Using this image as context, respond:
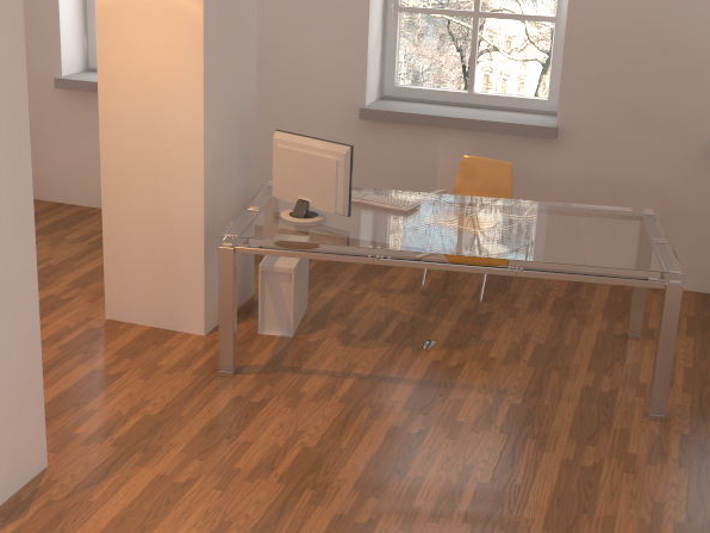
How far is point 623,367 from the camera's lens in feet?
18.9

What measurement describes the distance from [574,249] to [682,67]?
1.96 metres

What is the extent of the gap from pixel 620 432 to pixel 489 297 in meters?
1.77

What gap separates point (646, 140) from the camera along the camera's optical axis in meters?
6.72

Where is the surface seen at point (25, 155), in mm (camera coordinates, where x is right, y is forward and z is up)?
(-1275, 4053, 429)

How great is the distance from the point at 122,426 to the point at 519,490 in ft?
5.99

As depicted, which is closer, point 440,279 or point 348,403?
point 348,403

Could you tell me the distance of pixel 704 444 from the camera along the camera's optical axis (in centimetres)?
498

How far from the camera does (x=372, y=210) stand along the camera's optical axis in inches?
226

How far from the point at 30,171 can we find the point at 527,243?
8.05 ft

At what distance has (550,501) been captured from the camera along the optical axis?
445 centimetres

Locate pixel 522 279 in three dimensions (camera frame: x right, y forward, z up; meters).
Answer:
(1.10, 7.01, -0.08)

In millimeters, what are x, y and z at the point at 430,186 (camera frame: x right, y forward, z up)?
(520, 7266, 550)

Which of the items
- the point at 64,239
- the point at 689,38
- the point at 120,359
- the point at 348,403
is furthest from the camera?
the point at 64,239

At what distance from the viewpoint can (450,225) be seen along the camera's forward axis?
5528 millimetres

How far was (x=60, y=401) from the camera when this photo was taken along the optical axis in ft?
16.8

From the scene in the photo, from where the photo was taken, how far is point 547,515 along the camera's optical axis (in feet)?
14.3

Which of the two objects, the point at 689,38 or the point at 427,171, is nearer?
the point at 689,38

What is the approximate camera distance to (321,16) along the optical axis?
713 cm

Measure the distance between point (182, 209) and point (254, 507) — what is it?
6.47 ft

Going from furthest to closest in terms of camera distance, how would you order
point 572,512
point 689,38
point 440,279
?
point 440,279
point 689,38
point 572,512

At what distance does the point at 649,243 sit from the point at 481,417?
48.9 inches

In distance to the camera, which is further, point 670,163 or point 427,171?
point 427,171
